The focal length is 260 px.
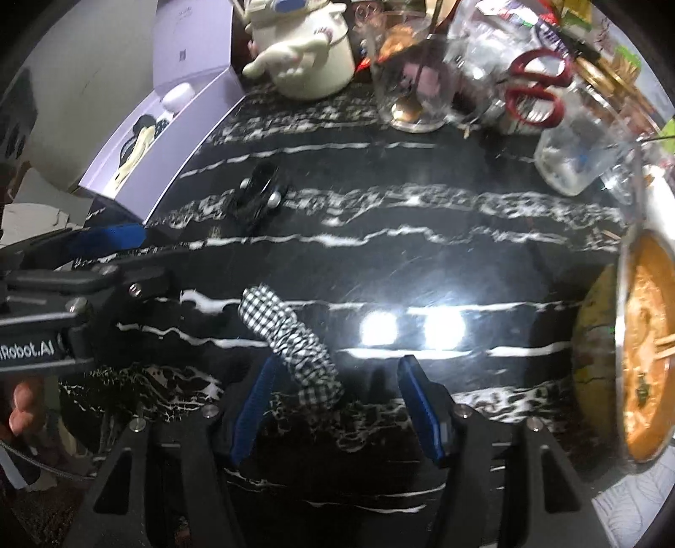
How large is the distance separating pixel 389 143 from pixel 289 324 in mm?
184

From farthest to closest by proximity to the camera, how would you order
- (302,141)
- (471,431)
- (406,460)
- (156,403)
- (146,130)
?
(146,130)
(302,141)
(156,403)
(406,460)
(471,431)

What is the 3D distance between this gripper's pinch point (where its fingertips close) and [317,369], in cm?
3.2

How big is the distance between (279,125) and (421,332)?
25.7cm

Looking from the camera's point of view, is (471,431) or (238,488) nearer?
(471,431)

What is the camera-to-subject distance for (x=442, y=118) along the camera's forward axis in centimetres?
18.8

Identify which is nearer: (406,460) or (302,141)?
(406,460)

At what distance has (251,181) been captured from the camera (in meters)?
0.19

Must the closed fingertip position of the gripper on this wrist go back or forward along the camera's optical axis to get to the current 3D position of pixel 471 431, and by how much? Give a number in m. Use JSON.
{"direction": "back", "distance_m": 0.065}

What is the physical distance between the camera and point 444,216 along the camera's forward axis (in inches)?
7.20

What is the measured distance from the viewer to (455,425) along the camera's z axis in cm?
7.0

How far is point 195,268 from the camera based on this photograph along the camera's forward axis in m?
0.21

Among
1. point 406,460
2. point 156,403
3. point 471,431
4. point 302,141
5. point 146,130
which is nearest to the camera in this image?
point 471,431

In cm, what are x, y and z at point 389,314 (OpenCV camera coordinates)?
(3.6, 1.6, 17.1)

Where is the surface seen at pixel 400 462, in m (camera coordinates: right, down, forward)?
(0.043, 0.115, 0.142)

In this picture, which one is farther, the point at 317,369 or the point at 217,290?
the point at 217,290

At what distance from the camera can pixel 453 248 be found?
0.574 ft

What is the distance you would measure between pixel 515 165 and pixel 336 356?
0.24m

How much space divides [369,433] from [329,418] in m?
0.03

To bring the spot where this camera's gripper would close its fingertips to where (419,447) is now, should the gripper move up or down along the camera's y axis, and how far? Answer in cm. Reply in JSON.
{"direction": "down", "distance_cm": 6.7}

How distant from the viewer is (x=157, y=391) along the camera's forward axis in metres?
0.18

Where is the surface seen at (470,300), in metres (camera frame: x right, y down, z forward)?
(0.094, 0.007, 0.164)

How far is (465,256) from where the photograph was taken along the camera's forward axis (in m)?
0.17

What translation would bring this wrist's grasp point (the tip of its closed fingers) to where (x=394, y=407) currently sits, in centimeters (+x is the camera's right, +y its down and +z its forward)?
(3.7, 4.0, 2.4)

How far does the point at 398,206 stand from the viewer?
0.627 feet

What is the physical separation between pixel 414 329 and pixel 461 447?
0.355 feet

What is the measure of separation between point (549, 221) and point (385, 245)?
15.7cm
